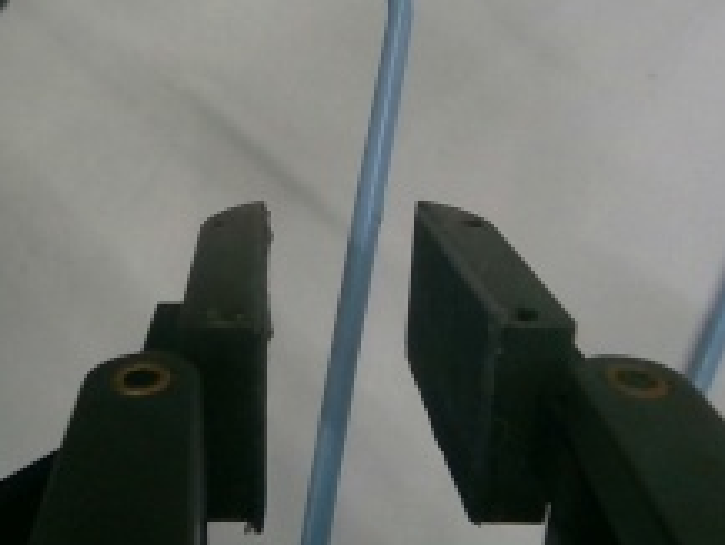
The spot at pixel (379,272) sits 0.174 m from the camera.
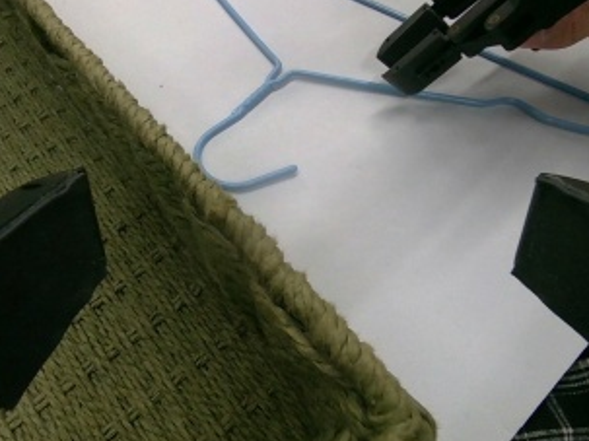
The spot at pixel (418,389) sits 0.184 m from the camera.
